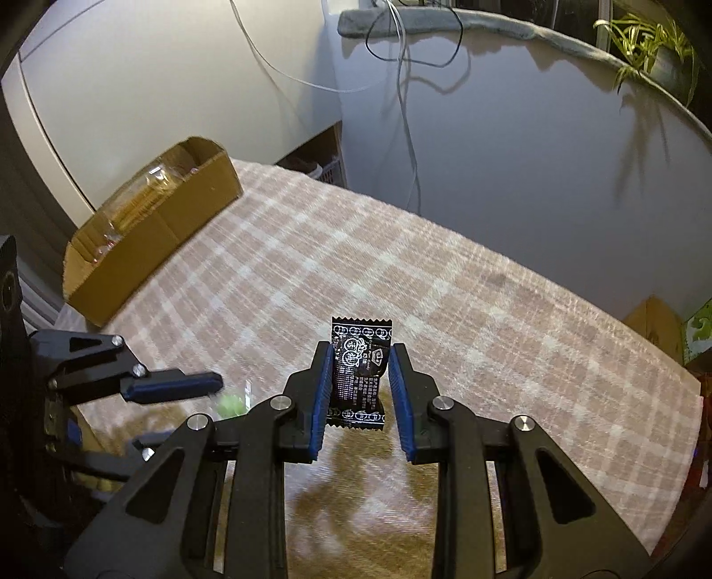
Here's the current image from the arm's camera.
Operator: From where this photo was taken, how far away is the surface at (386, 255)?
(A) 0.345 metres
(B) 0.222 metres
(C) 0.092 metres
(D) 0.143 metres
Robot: B
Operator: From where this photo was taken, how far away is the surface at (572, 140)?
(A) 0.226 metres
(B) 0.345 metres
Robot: B
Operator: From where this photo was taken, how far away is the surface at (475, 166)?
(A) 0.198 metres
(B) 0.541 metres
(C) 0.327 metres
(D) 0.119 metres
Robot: B
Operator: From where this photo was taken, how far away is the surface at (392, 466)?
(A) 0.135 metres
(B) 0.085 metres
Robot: A
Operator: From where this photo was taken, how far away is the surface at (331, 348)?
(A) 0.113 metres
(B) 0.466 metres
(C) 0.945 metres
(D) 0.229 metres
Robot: A
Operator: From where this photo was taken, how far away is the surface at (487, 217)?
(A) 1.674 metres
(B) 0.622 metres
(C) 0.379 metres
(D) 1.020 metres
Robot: B
